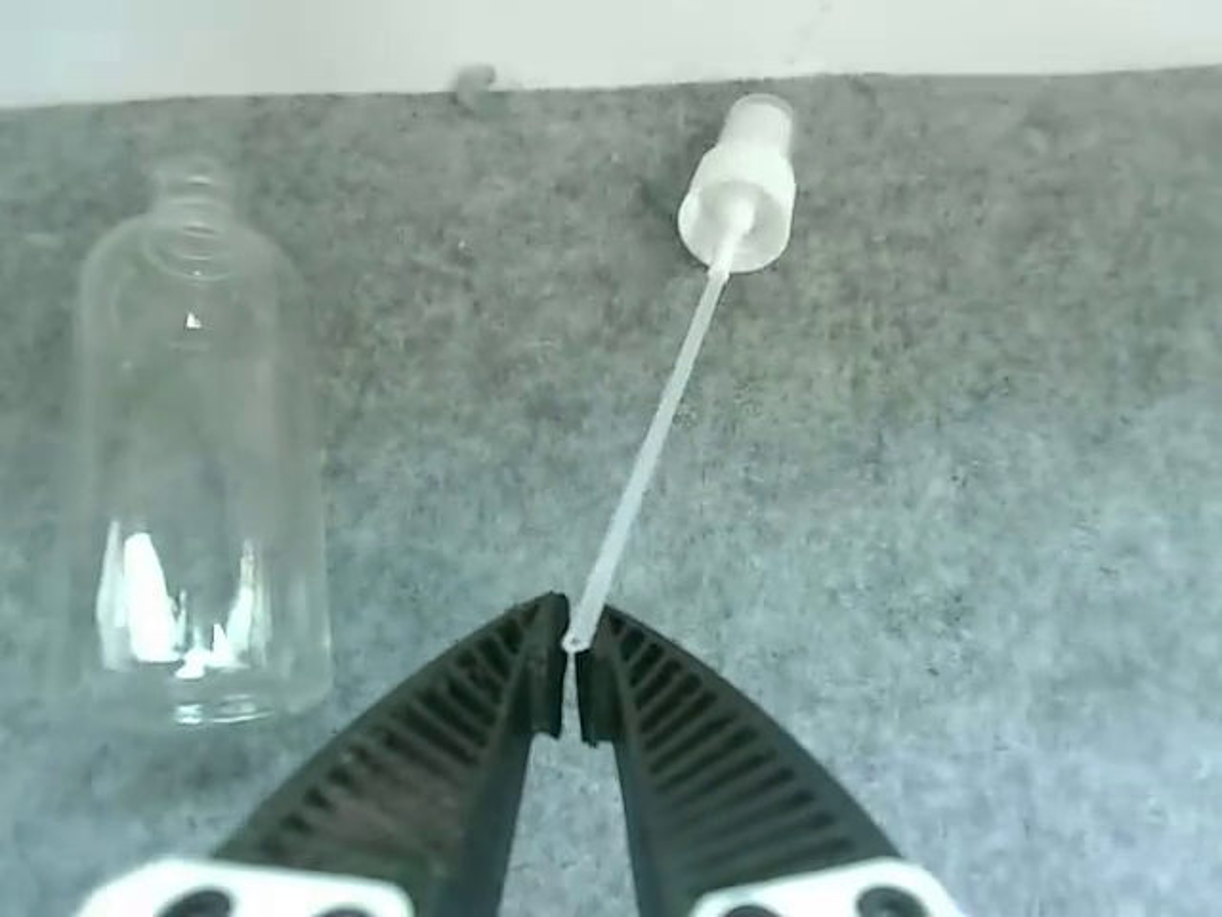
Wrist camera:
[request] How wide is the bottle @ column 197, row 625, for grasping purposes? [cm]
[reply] Something like 5.1 cm.
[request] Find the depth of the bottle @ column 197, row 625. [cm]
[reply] Maybe 16.8 cm.
